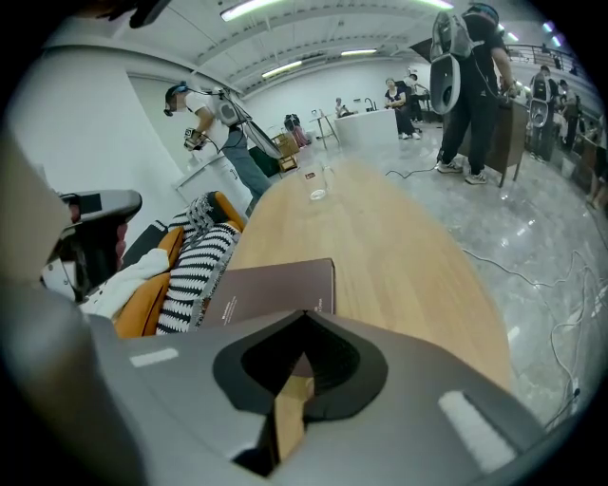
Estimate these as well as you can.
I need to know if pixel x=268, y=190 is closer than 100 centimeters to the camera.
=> yes
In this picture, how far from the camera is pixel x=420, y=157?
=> 128.8 centimeters
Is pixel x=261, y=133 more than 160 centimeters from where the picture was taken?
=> no
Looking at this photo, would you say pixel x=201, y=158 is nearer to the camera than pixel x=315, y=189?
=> no
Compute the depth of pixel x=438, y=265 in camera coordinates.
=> 16.0 centimeters
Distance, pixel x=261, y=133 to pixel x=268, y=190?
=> 67.4 centimeters
